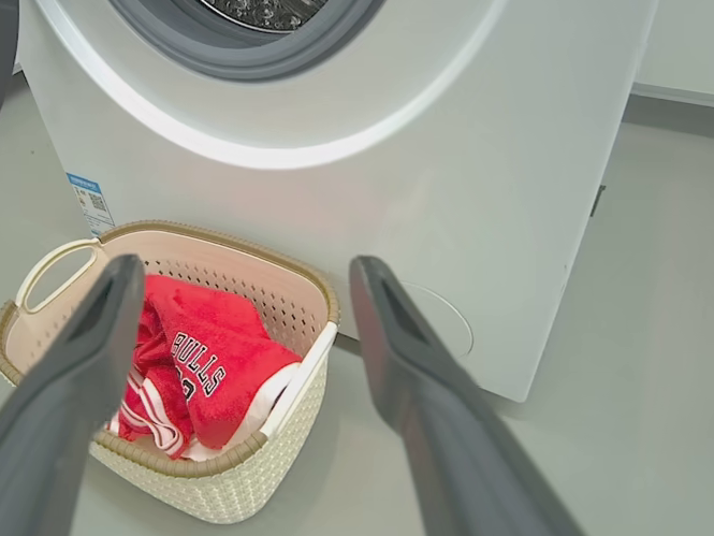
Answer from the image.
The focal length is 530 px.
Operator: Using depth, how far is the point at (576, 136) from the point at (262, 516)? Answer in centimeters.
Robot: approx. 37.7 centimeters
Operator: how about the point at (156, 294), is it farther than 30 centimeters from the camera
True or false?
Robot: true
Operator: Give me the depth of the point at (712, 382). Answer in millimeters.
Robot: approx. 579 millimeters
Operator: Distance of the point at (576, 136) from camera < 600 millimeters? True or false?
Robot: true
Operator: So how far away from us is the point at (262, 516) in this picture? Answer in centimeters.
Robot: approx. 45.5 centimeters
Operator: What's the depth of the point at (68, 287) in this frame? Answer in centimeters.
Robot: approx. 48.2 centimeters
